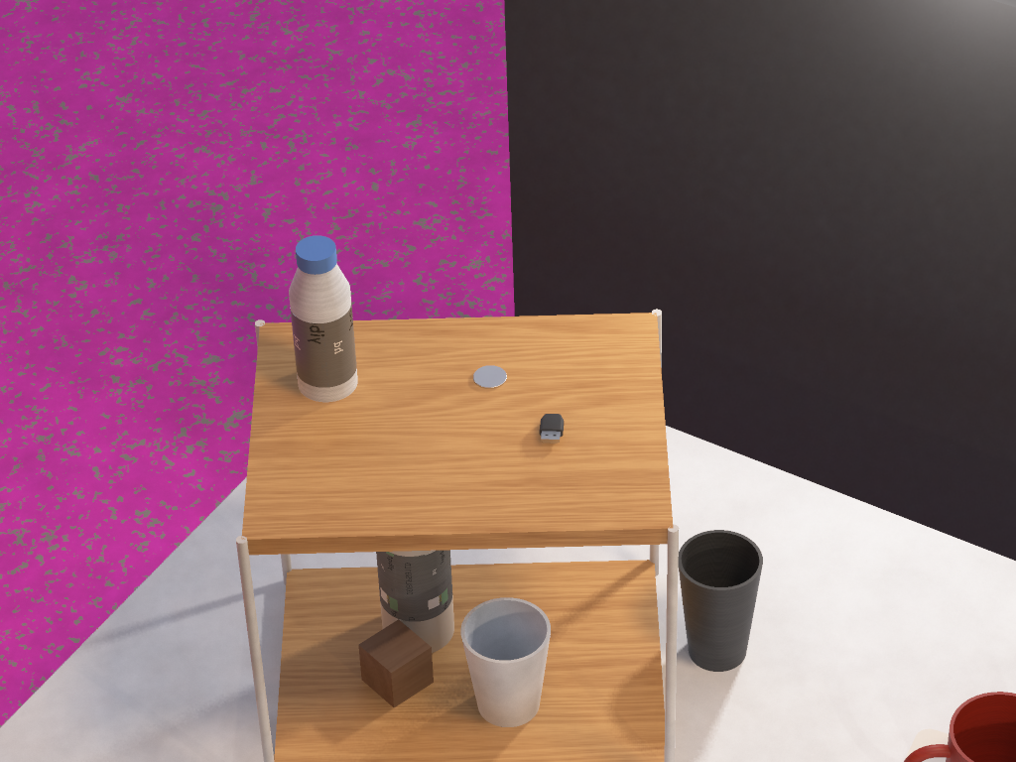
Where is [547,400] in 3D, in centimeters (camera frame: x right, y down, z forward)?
(3.0, 1.5, 217.7)

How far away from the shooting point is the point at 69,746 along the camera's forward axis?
7.593 ft

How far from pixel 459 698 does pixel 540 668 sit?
95 millimetres

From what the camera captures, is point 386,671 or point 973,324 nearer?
point 386,671

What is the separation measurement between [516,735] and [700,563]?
0.210m

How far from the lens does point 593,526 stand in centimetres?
207.3

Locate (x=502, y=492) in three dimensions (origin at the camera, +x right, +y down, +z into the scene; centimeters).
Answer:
(-0.4, 8.2, 210.2)

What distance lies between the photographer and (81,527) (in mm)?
3462

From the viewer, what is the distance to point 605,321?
88.37 inches

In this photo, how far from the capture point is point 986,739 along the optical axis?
2.248m

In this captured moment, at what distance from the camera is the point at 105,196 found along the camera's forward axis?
395.3 cm

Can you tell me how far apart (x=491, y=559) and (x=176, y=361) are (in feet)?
4.285

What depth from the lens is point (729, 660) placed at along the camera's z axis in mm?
2348

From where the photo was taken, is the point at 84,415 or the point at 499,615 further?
the point at 84,415

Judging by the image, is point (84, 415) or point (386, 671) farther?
point (84, 415)

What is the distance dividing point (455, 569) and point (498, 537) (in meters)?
0.363

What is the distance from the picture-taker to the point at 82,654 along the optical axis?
7.843 feet
